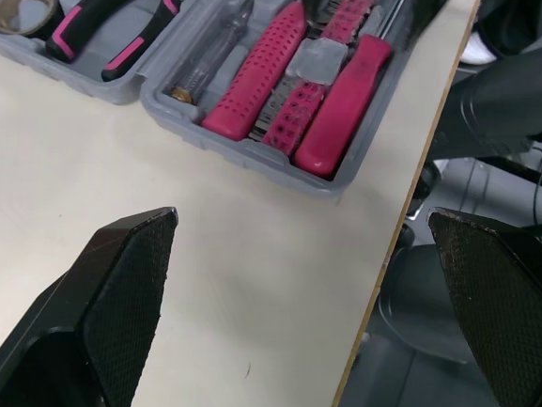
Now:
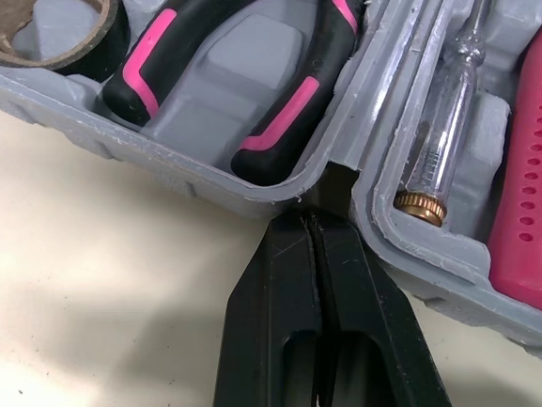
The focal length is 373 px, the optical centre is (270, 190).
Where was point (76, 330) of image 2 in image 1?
[30, 146]
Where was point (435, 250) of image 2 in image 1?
[169, 107]
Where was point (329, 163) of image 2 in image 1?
[136, 74]
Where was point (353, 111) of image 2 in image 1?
[154, 52]
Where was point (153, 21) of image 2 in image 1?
[69, 12]
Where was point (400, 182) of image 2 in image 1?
[169, 83]
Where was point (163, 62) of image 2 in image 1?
[73, 31]
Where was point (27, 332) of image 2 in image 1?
[11, 145]
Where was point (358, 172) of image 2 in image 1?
[146, 78]
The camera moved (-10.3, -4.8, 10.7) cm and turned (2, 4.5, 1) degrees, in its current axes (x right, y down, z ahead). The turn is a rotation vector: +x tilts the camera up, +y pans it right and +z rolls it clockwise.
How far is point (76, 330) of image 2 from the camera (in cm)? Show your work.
Same point in image 1: (30, 146)
Lens distortion: small
Corrected for the turn = (30, 146) rotated by (-2, -4.5, -1) degrees = (-13, 162)
Shift in y = 162 - 330 = -168 px
Pixels from centre = 162 - 190 = -28 px
Depth = (focal length * move down - pixels from centre * move ahead) / shift = (373 * (-4.8) - (-28) * 10.7) / (-168) = (-1790.4 - (-299.6)) / (-168) = -1490.8 / (-168) = 8.9 cm
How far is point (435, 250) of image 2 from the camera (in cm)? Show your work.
Same point in image 1: (169, 107)
Lens distortion: small
Corrected for the turn = (169, 107) rotated by (-2, -4.5, -1) degrees = (136, 121)
Shift in x = 136 - 435 = -299 px
Pixels from centre = 136 - 270 = -134 px
Depth = (focal length * move right - pixels from centre * move ahead) / shift = (373 * (-10.3) - (-134) * 10.7) / (-299) = (-3841.9 - (-1433.8)) / (-299) = -2408.1 / (-299) = 8.1 cm
